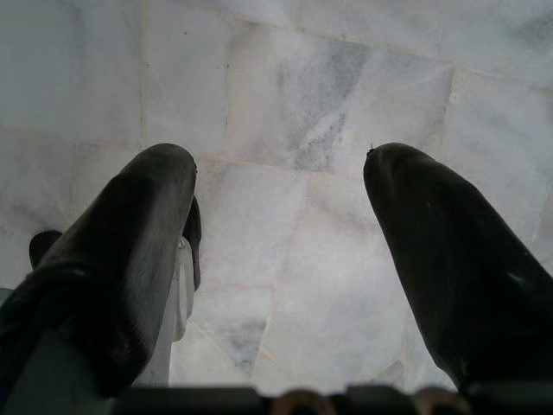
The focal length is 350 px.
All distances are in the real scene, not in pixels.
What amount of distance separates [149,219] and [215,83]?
604 mm

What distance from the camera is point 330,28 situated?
0.640 metres

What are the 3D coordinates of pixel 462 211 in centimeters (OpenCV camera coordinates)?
(3.5, 0.2, 6.6)

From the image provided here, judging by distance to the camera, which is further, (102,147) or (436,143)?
(436,143)

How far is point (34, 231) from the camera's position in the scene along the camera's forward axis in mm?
609

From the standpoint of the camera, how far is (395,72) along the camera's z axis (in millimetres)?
664

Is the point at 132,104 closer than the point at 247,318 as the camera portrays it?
Yes

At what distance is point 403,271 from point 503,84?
0.788 meters

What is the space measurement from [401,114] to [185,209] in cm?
66.1

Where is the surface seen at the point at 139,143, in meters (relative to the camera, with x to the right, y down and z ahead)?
(-0.245, -0.106, 0.616)

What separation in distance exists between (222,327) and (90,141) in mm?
418

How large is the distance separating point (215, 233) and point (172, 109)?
238 mm

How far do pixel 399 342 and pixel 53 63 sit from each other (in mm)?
840

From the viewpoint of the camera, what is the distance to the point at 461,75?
0.682 meters

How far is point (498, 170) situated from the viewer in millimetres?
715

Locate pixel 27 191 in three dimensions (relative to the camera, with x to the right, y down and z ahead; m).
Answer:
(-0.434, -0.021, 0.599)

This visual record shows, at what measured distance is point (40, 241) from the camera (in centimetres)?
60.6

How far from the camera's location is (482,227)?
0.212ft

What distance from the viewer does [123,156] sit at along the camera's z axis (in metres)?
0.615

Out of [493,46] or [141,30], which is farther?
[493,46]

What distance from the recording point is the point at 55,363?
0.197ft
